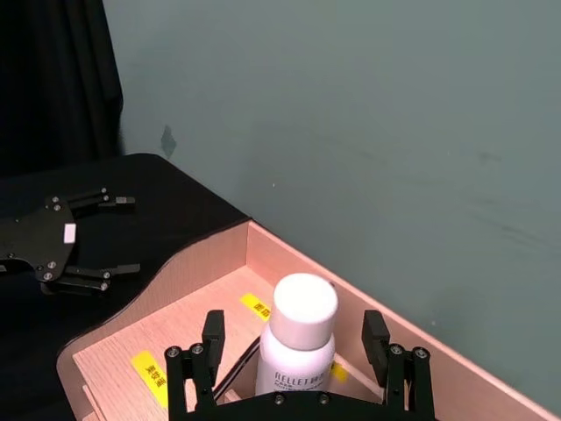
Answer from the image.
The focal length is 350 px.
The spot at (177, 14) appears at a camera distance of 0.598 meters.
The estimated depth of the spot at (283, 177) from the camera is 0.527 meters.
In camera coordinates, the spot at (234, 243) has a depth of 0.338 meters.
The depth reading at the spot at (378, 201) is 0.417 meters.
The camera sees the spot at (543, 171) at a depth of 0.290 meters.
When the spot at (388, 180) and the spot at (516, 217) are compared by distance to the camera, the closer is the spot at (516, 217).
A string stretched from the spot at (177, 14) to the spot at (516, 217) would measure 0.599 meters.
